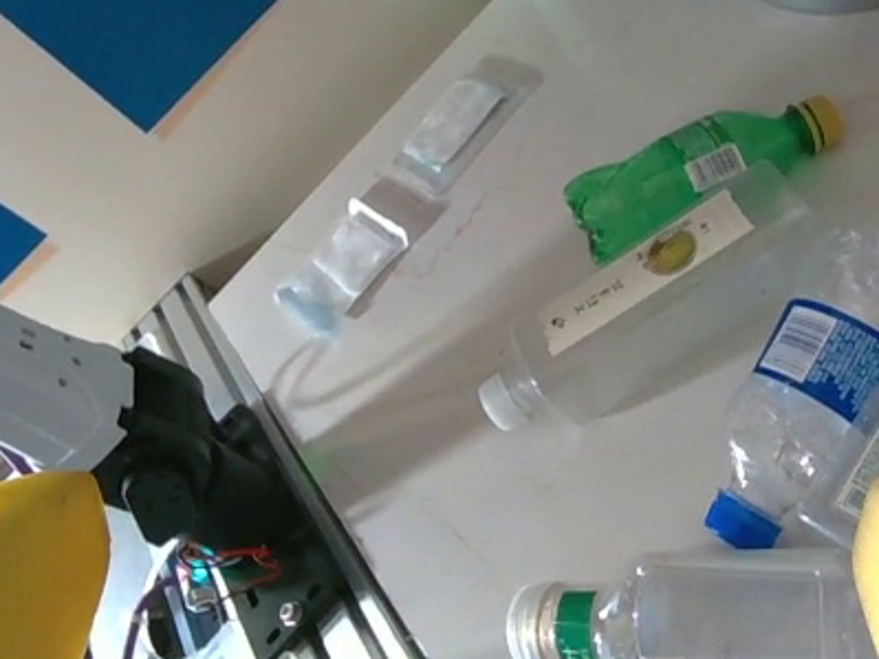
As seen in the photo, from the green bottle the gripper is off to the left.
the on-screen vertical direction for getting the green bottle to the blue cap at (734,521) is down
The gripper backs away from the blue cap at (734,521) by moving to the left.
